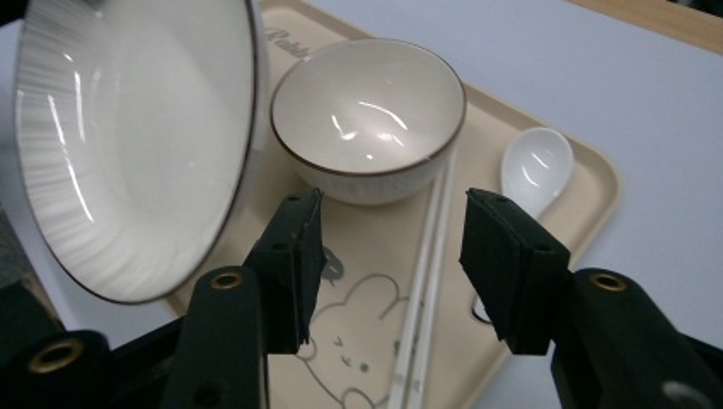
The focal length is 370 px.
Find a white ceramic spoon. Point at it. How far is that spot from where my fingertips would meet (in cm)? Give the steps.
Where the fingertips would meet: at (390, 226), depth ≈ 11.2 cm
White ceramic spoon: at (534, 167), depth ≈ 24.2 cm
Forward = object depth - fingertip depth = 24.2 - 11.2 = 13.0 cm
Right of the fingertips ≈ 10.5 cm
Down from the fingertips ≈ -3.0 cm
Distance = √(forward² + right² + down²) = √(13.0² + 10.5² + (-3.0)²) = 17.0 cm
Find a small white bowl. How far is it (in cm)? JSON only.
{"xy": [367, 116], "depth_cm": 26.6}
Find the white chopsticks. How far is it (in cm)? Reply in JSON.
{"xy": [427, 282], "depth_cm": 22.3}
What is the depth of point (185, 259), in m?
0.167
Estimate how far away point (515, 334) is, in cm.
7.8
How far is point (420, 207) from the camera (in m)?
0.251
